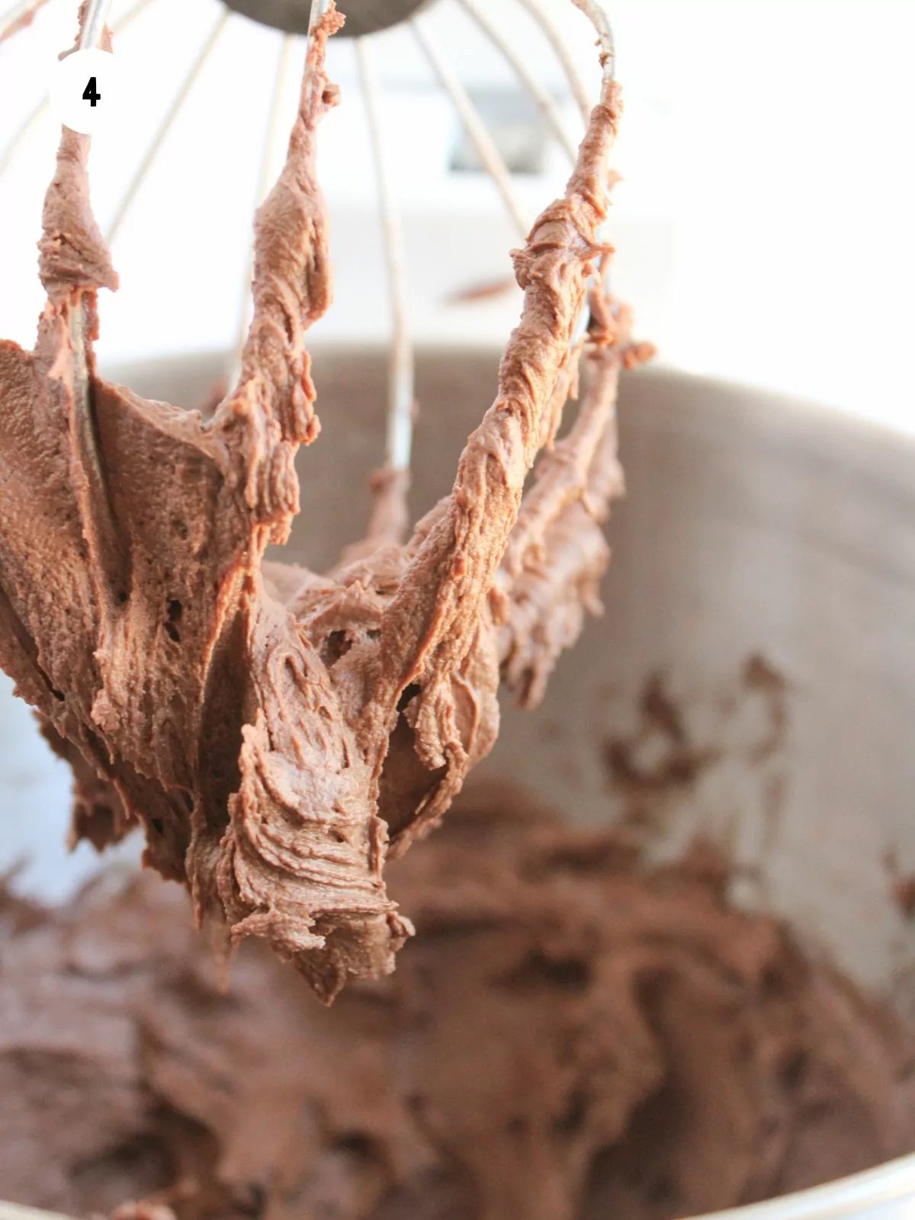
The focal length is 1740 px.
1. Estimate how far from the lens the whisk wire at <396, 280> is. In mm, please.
About 257 millimetres.
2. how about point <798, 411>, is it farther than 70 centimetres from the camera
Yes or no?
No.
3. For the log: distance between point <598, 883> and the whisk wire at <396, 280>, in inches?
I'd say 4.3 inches.
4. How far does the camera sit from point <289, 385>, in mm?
I'd estimate 166 millimetres.
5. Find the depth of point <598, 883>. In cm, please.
I'd estimate 30.1 centimetres.
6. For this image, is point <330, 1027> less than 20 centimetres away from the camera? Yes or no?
No.
